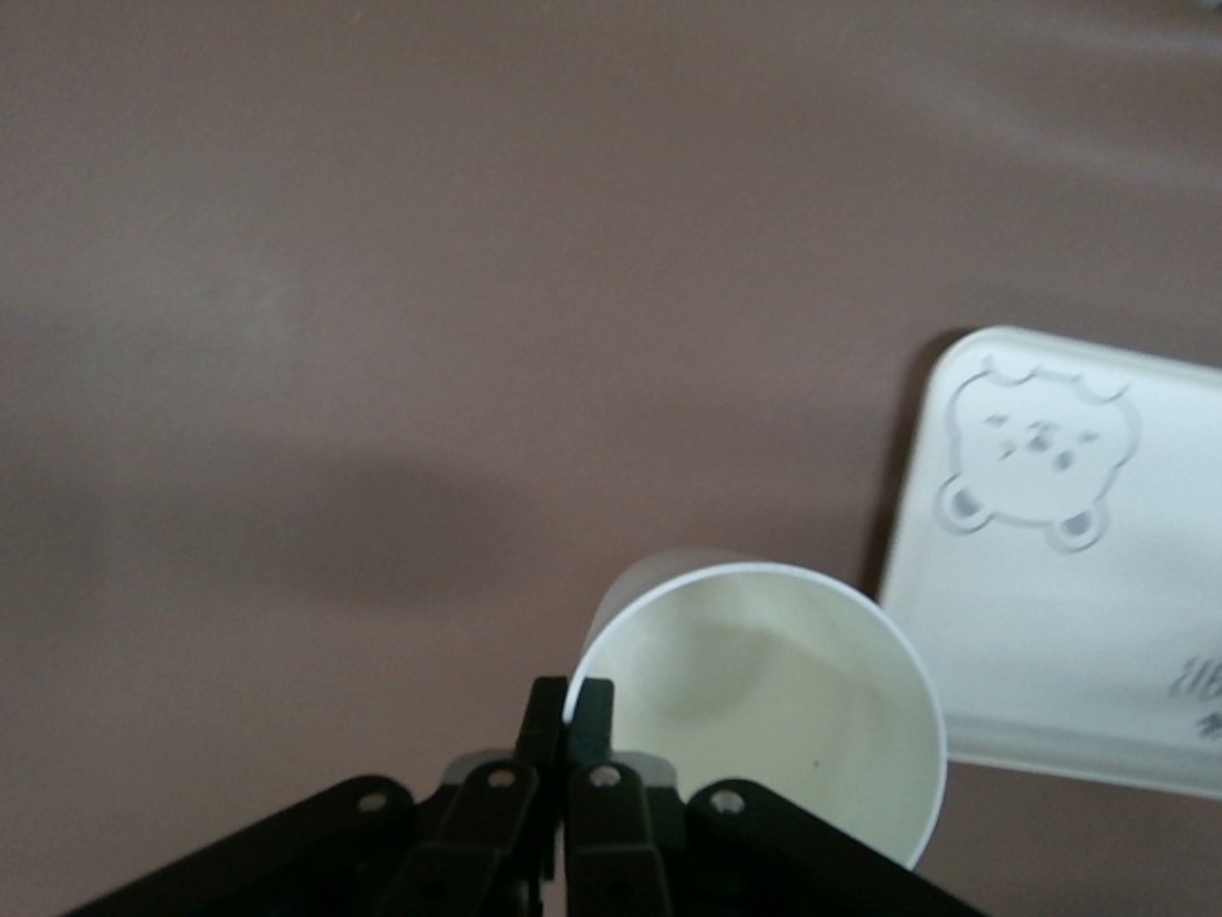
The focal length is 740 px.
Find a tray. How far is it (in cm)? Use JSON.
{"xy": [1060, 610], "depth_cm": 38.7}
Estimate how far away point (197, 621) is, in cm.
35.9
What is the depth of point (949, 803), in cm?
40.0
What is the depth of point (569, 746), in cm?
13.4
